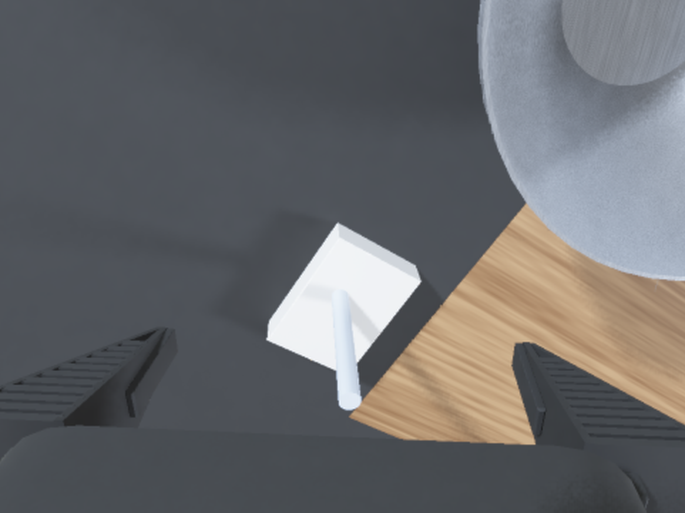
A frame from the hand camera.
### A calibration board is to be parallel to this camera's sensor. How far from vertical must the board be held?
61°

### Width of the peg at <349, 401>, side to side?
8 millimetres

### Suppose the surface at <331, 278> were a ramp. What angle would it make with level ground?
0°

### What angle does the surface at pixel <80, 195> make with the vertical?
90°

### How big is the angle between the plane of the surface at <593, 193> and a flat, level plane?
54°

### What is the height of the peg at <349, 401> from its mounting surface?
64 millimetres

